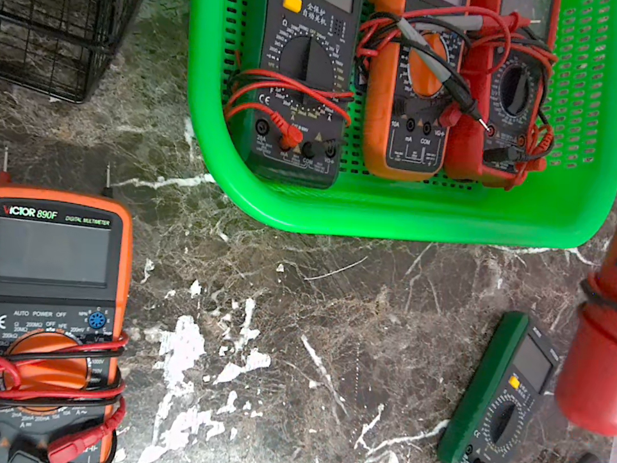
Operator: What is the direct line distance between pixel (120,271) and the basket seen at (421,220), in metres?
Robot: 0.186 m.
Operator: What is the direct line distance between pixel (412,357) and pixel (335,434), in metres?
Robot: 0.104 m.
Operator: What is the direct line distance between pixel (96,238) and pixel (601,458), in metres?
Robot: 0.697 m.
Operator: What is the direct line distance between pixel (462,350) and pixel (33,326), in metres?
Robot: 0.394 m.
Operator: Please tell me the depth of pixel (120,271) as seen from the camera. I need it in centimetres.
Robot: 23.5 cm.
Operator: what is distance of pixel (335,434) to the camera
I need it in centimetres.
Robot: 37.1 cm.
